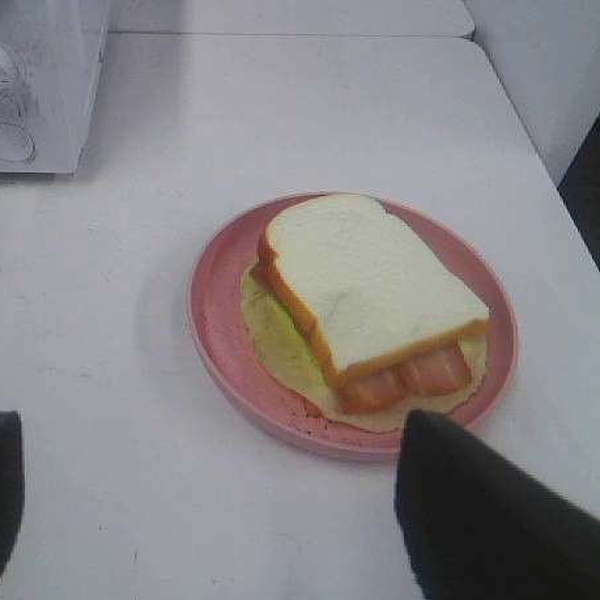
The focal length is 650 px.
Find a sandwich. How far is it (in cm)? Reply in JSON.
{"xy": [360, 320], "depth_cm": 38.3}
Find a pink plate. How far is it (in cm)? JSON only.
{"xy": [269, 404], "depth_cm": 39.6}
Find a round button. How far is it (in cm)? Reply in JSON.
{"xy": [8, 140], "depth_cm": 49.1}
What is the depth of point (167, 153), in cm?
56.0
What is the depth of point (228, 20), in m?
0.70
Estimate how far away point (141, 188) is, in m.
0.53
